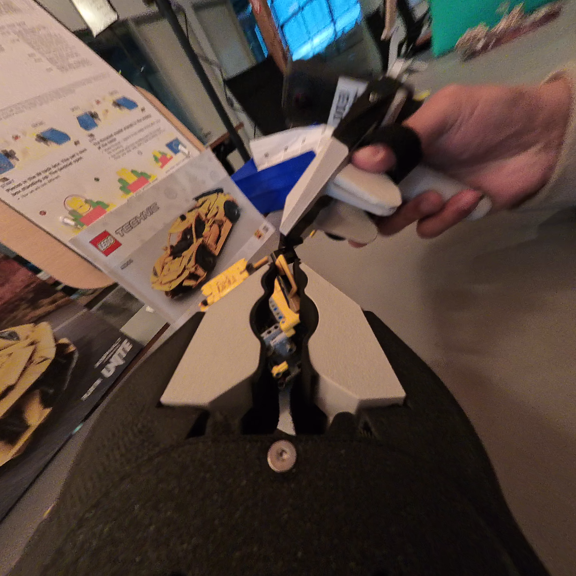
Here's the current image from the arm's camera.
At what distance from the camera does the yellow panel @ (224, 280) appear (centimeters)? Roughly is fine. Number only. 30
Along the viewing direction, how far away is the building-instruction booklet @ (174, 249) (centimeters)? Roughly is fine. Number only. 38
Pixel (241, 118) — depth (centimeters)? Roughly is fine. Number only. 437
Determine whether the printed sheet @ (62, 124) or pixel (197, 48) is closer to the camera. printed sheet @ (62, 124)
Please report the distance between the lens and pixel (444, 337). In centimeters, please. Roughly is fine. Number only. 20
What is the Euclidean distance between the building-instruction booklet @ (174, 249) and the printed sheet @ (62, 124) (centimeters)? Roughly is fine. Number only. 24
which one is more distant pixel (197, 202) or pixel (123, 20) pixel (123, 20)
